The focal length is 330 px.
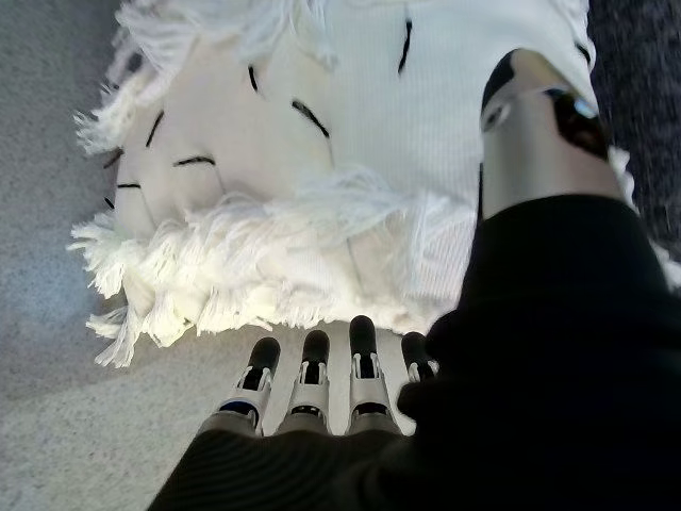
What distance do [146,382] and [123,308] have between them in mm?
75

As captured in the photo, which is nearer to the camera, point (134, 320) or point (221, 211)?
point (221, 211)

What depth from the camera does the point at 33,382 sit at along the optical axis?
10.60 inches

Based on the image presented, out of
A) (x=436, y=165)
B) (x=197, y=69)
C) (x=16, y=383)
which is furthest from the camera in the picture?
(x=16, y=383)

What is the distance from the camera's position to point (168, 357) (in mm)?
332

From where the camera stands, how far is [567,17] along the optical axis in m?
0.154

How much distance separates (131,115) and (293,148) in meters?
0.165

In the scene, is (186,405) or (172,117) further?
(186,405)

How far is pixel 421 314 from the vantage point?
0.562ft

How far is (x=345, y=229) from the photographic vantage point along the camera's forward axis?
15.5cm

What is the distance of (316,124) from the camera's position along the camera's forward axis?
6.04 inches

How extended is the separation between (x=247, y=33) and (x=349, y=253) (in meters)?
0.123

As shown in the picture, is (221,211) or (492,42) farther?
(221,211)

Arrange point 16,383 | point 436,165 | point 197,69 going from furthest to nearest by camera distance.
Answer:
point 16,383 → point 197,69 → point 436,165

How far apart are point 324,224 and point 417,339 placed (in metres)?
0.068

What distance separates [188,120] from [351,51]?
0.110 meters

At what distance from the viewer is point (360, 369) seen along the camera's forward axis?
13.2 cm

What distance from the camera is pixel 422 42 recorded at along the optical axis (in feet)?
0.451

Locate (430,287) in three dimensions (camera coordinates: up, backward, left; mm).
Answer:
(-13, -154, -44)

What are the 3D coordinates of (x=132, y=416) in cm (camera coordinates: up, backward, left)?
(-14.6, -30.6, 19.0)

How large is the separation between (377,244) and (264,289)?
10.1cm

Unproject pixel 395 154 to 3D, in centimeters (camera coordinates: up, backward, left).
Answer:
(4.4, -13.7, -2.4)

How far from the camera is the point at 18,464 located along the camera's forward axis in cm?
25.4
